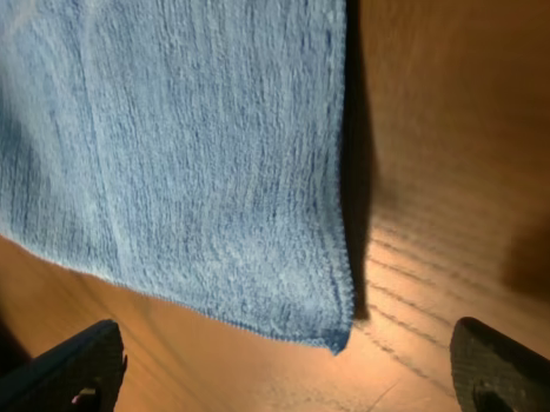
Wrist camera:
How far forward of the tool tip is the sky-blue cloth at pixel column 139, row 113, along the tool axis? 104 mm
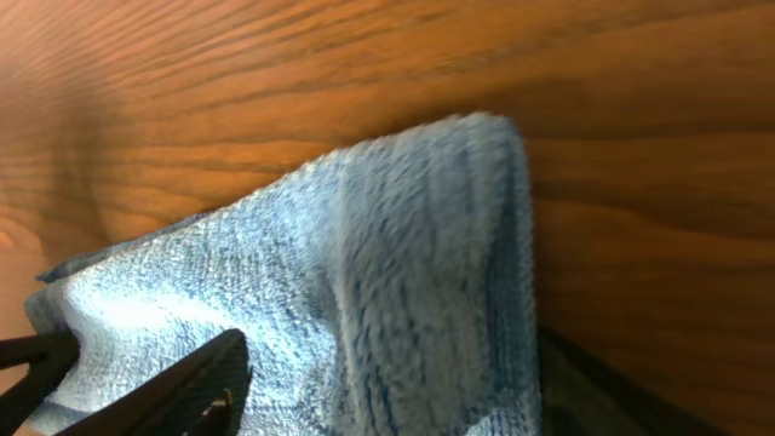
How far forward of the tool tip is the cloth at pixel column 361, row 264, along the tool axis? 11 mm
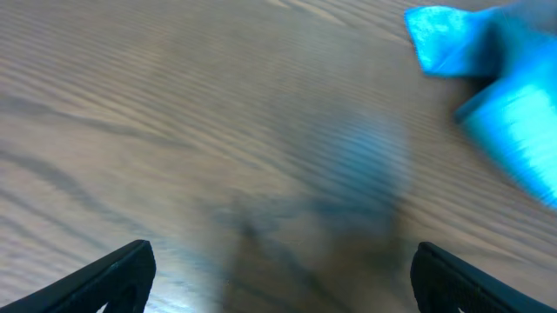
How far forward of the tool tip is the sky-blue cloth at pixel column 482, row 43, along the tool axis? 213 mm
